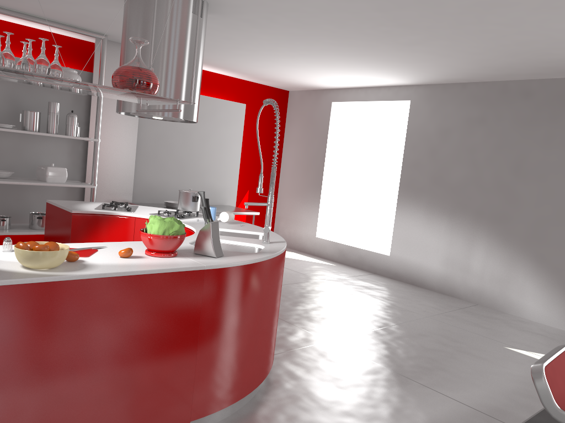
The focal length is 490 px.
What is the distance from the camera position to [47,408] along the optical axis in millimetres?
1918

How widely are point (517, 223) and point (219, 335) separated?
420cm

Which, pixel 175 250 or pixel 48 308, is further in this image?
pixel 175 250

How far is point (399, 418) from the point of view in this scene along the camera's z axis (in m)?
2.85

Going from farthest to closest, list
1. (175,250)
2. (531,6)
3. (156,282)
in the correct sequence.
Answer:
(531,6), (175,250), (156,282)

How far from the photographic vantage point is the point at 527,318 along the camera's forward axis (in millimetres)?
5337

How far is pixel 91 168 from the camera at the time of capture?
582 centimetres

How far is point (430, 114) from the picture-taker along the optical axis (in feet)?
20.5

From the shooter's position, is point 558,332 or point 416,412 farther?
point 558,332

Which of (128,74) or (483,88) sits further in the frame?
(483,88)

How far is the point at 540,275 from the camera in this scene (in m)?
5.24

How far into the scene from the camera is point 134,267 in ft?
6.97

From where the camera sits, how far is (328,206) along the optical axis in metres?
7.79

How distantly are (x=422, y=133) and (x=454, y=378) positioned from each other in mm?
3622

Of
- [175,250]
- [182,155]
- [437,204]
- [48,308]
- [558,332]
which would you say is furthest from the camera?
[182,155]

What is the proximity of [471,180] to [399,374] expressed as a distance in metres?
3.14

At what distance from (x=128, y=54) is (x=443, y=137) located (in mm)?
3993

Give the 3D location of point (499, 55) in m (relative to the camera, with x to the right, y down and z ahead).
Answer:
(2.00, -1.44, 4.51)

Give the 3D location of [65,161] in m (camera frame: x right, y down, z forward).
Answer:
(-2.52, -0.58, 5.68)

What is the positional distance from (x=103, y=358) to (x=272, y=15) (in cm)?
307

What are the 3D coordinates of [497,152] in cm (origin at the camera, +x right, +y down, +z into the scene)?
(246, -68, 561)

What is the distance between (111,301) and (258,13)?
2888 mm

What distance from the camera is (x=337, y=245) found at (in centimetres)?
737
